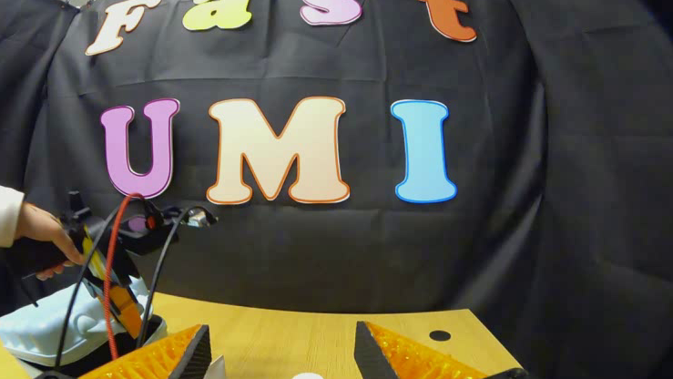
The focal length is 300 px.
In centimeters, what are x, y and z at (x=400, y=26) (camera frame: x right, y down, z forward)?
(23.0, -58.5, 78.1)

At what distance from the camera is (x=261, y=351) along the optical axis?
1.721ft

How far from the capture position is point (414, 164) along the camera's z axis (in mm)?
736

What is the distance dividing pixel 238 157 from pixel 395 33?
25.68 inches

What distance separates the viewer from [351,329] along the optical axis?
64.7 cm

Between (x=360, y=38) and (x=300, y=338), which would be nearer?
(x=300, y=338)

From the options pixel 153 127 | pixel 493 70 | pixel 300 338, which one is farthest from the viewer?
pixel 493 70

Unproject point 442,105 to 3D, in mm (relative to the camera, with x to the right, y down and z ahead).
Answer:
(307, -268, 754)

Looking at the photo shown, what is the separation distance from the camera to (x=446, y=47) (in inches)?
30.35

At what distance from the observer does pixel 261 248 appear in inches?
28.04

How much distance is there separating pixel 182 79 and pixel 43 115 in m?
0.67

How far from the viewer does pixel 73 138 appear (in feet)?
2.19

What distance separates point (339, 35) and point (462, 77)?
0.40 meters

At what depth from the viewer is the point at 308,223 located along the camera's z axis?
71.3cm

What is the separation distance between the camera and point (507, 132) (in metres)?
0.75

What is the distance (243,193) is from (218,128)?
0.22 meters

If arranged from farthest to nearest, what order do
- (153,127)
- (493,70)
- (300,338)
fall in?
(493,70), (153,127), (300,338)

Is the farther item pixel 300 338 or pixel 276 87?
pixel 276 87

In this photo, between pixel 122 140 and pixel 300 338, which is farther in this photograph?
pixel 122 140

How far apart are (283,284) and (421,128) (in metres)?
0.60

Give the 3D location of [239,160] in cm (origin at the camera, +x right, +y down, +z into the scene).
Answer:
(-24.7, -8.6, 71.4)

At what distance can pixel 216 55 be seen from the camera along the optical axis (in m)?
0.77

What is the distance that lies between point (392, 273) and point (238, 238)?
420 mm
